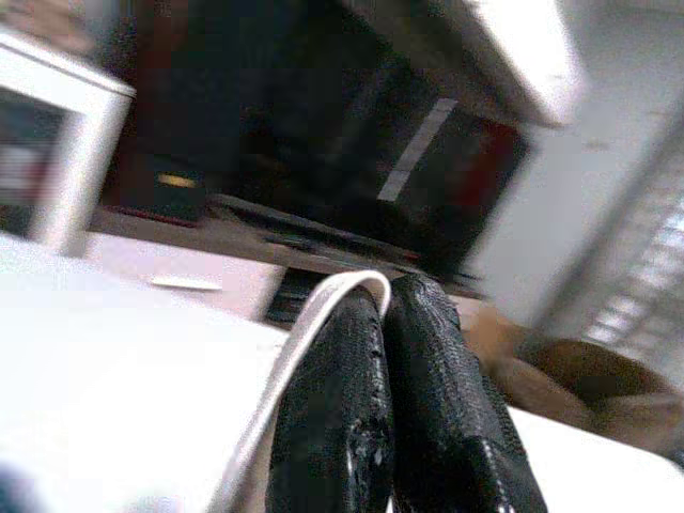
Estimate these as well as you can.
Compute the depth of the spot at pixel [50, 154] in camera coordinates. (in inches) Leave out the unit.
33

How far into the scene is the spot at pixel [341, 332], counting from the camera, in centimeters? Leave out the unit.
7

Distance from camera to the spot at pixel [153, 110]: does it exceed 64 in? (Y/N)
N

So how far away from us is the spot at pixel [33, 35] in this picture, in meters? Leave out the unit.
0.89

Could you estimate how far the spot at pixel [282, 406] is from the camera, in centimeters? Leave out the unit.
7

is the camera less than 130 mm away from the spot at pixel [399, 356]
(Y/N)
Y

